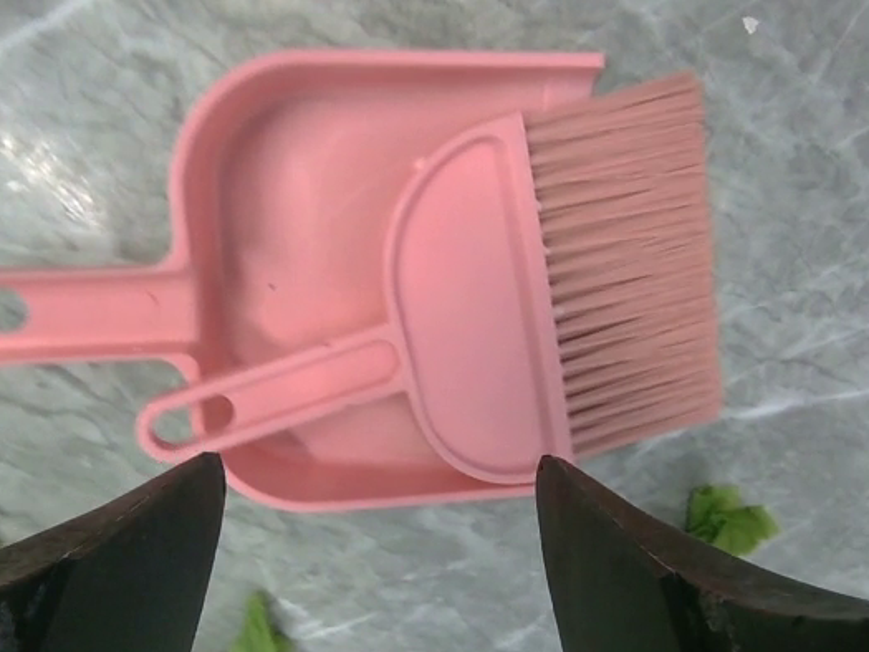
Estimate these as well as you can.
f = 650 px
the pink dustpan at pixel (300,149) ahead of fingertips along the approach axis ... 10.4 centimeters
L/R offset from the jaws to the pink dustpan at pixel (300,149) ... left by 2.6 centimeters
